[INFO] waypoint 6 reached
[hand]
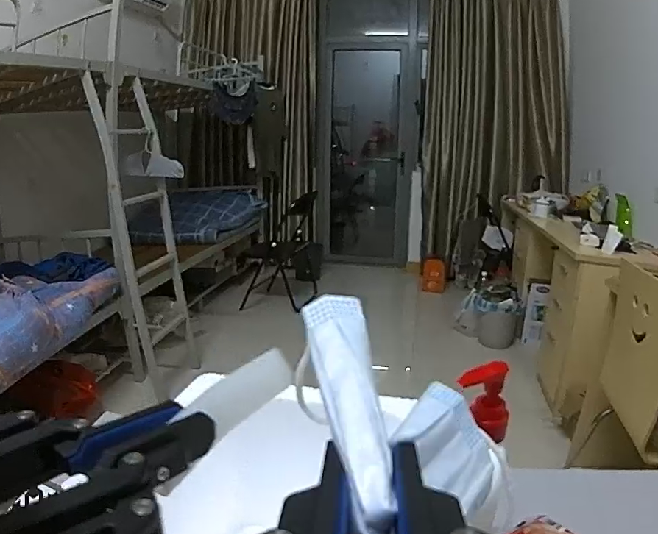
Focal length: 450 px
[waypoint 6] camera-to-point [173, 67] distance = 3.72 meters
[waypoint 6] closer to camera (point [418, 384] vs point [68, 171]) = Point [418, 384]
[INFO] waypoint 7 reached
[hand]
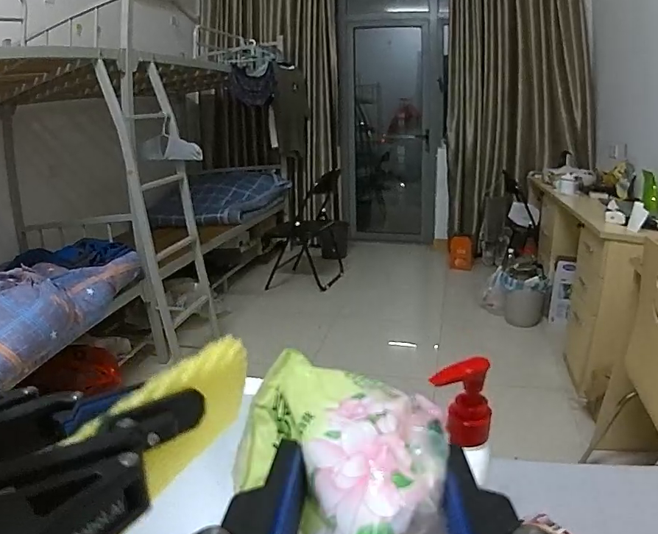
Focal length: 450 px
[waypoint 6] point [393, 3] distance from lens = 3.43 meters
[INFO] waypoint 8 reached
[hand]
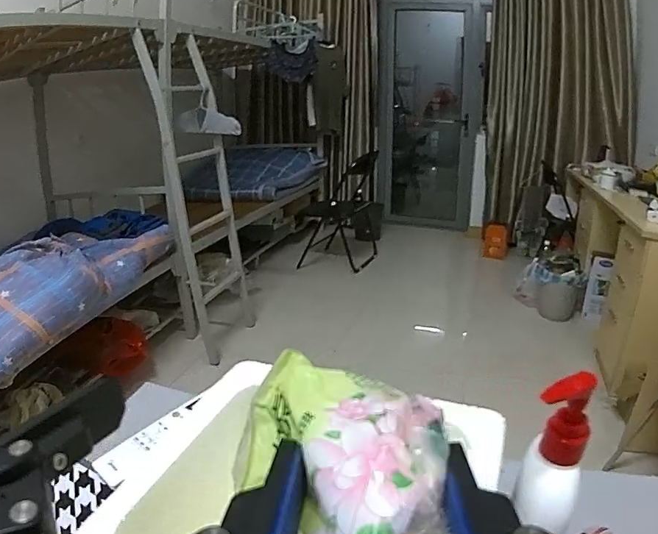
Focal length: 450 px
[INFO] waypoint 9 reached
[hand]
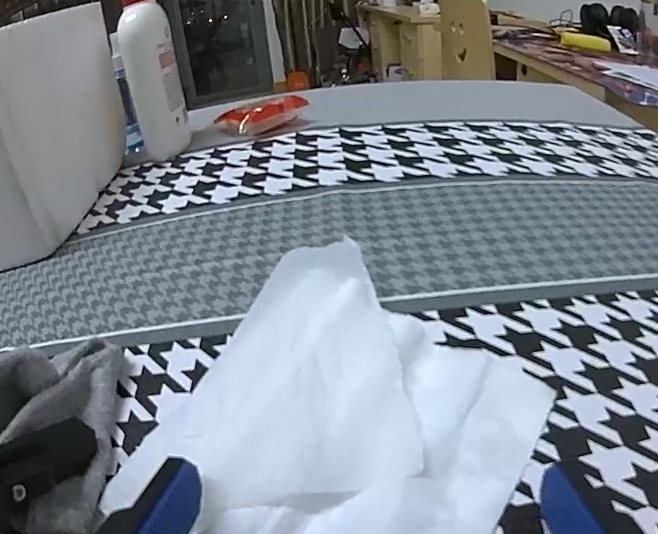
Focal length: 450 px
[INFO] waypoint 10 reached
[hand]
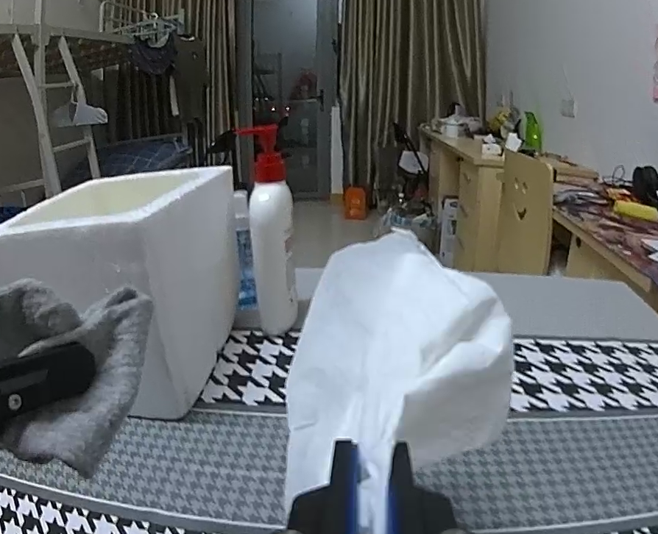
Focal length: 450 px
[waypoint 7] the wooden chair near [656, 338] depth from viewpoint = 0.89 meters
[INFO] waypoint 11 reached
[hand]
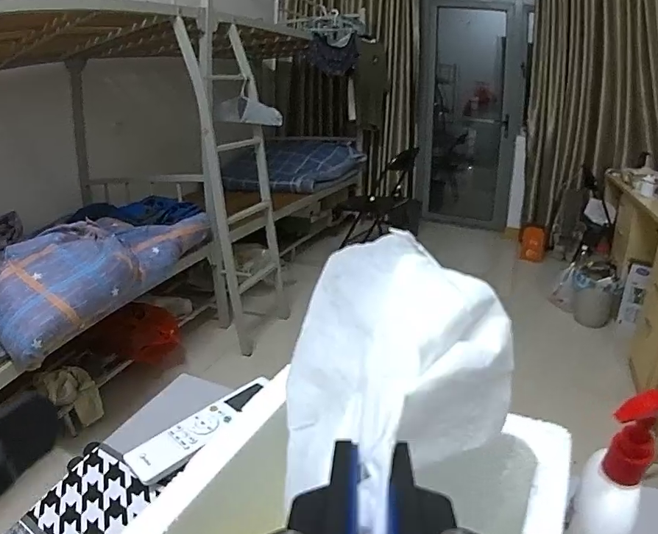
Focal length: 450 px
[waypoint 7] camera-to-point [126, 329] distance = 2.28 meters
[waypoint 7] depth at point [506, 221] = 3.04 meters
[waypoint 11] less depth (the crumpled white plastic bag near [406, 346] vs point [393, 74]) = The crumpled white plastic bag near [406, 346]
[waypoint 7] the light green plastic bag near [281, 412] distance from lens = 0.12 meters
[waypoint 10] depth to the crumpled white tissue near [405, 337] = 0.14 meters
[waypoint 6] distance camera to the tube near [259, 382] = 0.20 meters
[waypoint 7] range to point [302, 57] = 3.50 meters
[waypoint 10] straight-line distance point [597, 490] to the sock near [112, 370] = 0.29 meters
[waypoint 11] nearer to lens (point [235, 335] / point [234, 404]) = Point [234, 404]
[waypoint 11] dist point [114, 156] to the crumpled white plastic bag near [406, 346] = 2.79 meters
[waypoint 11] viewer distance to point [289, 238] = 3.09 meters
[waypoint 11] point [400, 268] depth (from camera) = 0.17 meters
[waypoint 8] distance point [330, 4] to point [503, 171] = 1.98 meters
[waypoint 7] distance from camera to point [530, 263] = 2.39 meters
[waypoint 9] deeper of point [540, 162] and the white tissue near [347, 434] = Point [540, 162]
